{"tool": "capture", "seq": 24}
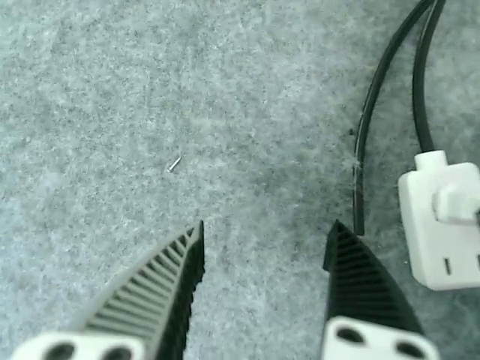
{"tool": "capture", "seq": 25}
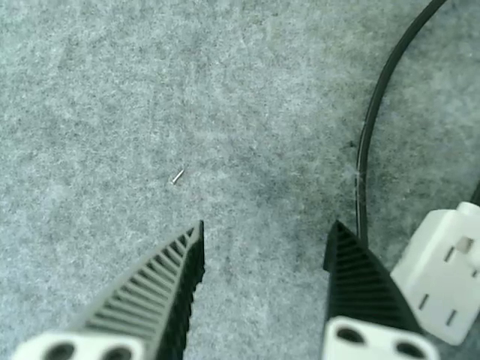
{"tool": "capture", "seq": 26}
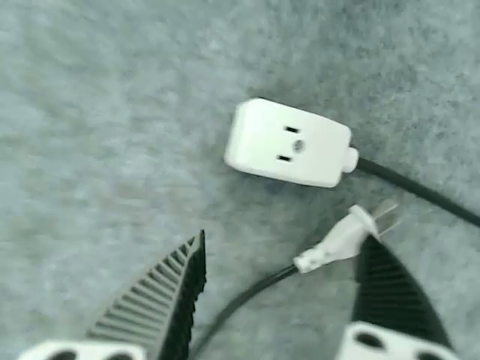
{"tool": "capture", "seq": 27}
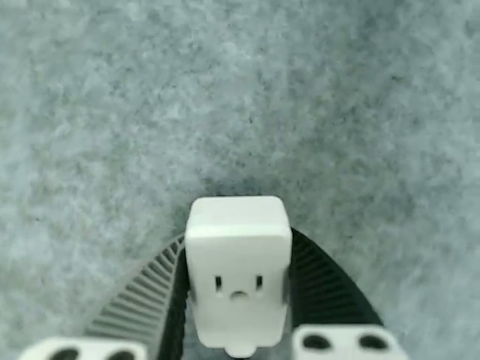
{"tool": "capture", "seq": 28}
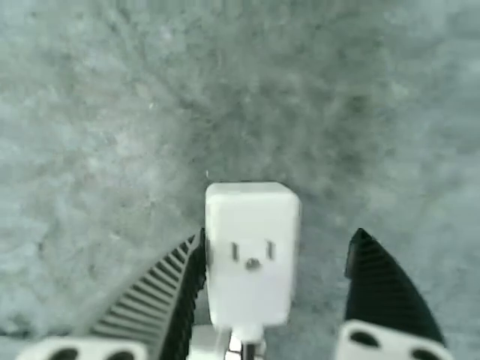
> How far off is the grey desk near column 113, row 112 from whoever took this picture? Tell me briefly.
Maybe 113 mm.
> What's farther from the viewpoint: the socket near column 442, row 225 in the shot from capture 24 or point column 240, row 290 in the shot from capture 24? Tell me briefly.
It's point column 240, row 290 in the shot from capture 24.
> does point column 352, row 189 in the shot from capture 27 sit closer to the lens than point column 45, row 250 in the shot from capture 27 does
No
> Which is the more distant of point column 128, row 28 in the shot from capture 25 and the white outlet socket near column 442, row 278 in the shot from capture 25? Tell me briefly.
That's point column 128, row 28 in the shot from capture 25.
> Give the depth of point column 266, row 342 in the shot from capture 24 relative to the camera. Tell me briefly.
160 mm or so.
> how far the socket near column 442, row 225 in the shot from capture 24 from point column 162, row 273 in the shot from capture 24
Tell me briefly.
110 mm or so.
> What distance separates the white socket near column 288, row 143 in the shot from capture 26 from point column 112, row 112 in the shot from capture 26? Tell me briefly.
78 mm
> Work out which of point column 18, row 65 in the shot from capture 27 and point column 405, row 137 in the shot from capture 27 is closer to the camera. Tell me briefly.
That's point column 18, row 65 in the shot from capture 27.
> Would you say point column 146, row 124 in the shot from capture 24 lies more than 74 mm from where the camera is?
Yes
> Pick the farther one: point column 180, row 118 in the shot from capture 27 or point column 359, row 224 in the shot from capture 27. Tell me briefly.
It would be point column 359, row 224 in the shot from capture 27.
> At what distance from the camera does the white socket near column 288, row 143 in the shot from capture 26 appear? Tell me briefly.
Depth: 141 mm.
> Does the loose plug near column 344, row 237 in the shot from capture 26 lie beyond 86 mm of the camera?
Yes
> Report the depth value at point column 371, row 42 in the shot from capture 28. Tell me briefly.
110 mm from the camera.
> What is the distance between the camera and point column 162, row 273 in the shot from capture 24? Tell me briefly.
Somewhere near 93 mm.
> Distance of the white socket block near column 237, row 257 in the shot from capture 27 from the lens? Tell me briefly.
About 96 mm.
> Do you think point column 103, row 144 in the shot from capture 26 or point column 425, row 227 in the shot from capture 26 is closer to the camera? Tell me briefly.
Point column 103, row 144 in the shot from capture 26 is closer.
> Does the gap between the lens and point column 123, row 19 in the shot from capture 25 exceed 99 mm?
Yes
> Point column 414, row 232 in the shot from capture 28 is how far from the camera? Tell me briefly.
Point column 414, row 232 in the shot from capture 28 sits about 136 mm away.
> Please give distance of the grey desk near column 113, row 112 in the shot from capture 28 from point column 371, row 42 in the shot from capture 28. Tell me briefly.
~87 mm
